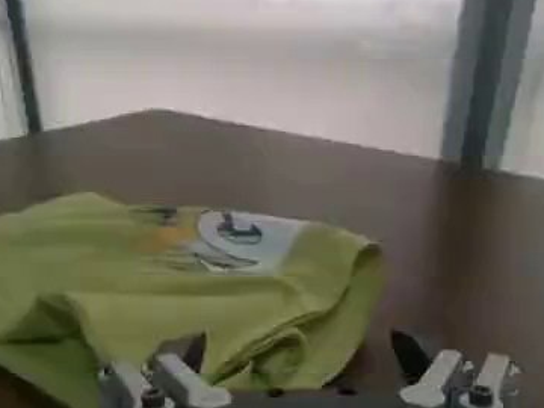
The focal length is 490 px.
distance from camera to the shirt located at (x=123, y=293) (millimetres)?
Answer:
It's roughly 267 mm from the lens.
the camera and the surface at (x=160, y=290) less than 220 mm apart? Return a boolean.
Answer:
false
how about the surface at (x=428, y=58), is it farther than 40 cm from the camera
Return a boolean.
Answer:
true
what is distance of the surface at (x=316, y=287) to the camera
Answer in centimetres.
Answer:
Looks like 29.6 cm.
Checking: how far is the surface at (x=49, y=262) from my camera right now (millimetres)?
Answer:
320 mm.
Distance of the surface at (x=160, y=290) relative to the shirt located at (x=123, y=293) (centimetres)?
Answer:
Roughly 3.0 cm.
